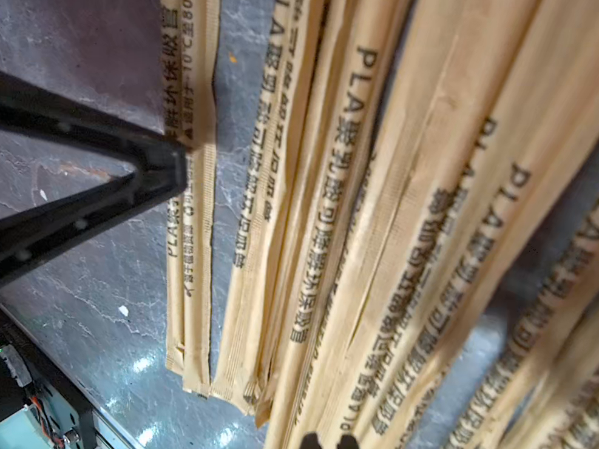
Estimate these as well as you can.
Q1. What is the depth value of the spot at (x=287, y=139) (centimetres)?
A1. About 11.1 cm

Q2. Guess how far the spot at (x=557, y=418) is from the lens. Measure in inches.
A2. About 3.8 in

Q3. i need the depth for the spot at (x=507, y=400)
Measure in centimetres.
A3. About 10.3 cm

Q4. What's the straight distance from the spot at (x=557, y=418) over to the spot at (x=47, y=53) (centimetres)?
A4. About 23.5 cm

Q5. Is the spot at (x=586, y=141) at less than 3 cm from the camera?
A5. No

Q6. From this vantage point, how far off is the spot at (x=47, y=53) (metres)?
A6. About 0.196 m

